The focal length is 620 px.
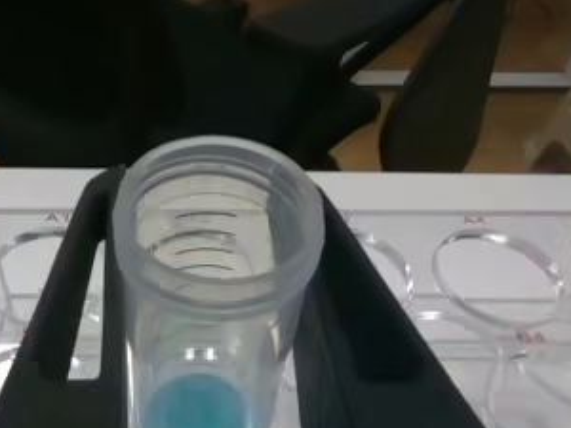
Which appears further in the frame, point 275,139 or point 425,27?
point 425,27

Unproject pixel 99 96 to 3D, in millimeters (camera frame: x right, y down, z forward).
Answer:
(-162, -104, 521)

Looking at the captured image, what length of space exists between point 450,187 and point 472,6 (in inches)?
15.34

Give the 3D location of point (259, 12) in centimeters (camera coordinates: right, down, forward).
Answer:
(-8.2, -61.2, 189.4)

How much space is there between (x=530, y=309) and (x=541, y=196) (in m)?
0.069

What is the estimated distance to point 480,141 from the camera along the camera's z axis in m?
1.542

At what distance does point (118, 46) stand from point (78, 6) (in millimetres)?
46

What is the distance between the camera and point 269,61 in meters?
0.500

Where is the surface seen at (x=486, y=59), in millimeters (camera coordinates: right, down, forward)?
(211, -167, 728)

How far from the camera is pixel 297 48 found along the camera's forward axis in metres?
0.475

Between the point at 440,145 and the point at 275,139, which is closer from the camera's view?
the point at 275,139

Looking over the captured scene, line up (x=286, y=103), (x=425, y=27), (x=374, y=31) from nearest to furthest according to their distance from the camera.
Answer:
(x=374, y=31) < (x=286, y=103) < (x=425, y=27)

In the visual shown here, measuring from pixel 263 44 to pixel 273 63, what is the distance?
19 mm

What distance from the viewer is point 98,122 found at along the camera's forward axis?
0.541 metres

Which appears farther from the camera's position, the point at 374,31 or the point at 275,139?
the point at 275,139

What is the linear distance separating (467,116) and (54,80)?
1.574ft

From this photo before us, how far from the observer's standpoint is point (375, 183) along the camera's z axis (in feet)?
0.929

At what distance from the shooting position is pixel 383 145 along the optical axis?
1.966ft

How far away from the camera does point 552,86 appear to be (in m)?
1.738

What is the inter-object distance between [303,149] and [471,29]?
7.63 inches

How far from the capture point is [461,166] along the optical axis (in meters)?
0.867

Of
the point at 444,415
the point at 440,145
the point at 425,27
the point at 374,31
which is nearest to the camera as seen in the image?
the point at 444,415

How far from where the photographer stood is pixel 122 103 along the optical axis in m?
0.506
